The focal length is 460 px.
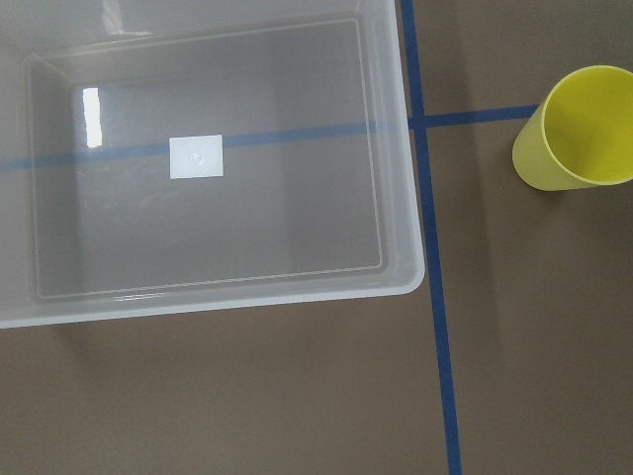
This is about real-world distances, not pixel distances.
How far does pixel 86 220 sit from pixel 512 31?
389mm

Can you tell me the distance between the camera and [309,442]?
365mm

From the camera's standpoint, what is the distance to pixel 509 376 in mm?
359

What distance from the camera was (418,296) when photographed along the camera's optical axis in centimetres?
36.7

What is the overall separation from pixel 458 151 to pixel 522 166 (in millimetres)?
50

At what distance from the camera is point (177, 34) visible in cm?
39.4

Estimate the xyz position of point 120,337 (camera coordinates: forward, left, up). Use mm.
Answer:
(380, 163, -81)

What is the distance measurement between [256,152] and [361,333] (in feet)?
0.56

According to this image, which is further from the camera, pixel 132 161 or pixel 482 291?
pixel 132 161

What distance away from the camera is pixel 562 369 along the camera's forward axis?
0.36 metres

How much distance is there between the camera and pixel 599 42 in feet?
1.23

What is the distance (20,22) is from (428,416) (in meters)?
0.45

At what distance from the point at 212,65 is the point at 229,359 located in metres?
0.25

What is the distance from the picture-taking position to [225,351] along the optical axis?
37.4 centimetres

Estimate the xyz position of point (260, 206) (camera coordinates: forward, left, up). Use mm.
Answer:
(380, 47, 28)

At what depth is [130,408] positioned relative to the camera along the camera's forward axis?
14.79 inches

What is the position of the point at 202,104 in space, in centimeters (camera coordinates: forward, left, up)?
(39.0, 9.7, 11.5)

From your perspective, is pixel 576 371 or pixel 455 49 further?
pixel 455 49

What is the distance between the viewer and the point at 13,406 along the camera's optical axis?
382 millimetres

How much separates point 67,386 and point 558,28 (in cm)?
50.1
